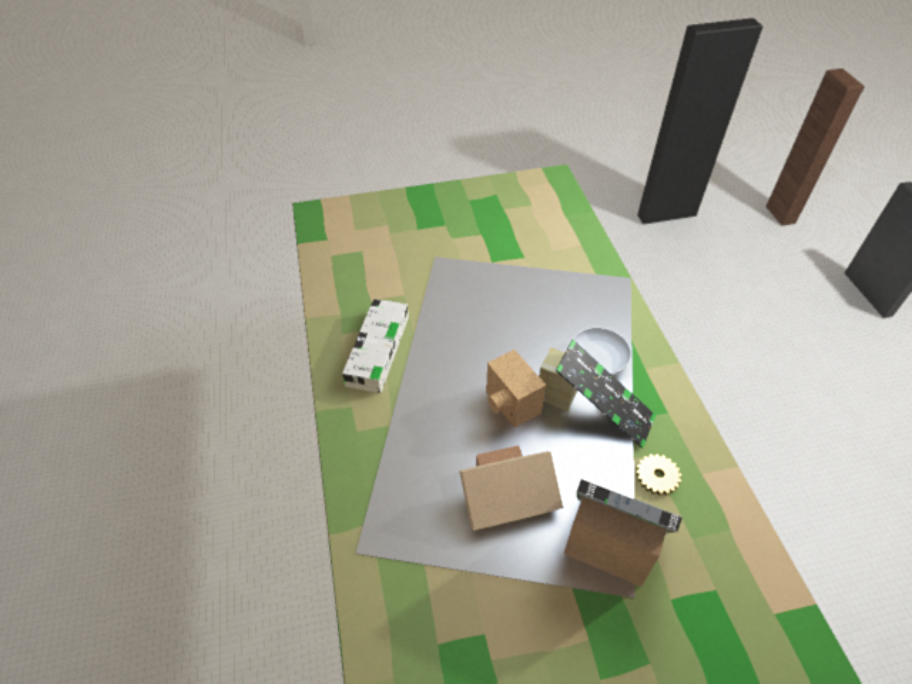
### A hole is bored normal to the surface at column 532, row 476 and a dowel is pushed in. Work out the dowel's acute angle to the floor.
57 degrees

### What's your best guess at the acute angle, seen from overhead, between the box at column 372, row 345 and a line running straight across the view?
77 degrees

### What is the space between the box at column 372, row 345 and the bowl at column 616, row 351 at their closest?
27.6 cm

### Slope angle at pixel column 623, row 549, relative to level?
89 degrees

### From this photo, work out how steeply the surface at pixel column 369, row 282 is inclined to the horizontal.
0 degrees

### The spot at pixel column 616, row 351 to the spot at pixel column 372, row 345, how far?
39.3 cm

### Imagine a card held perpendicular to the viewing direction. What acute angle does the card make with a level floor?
40 degrees

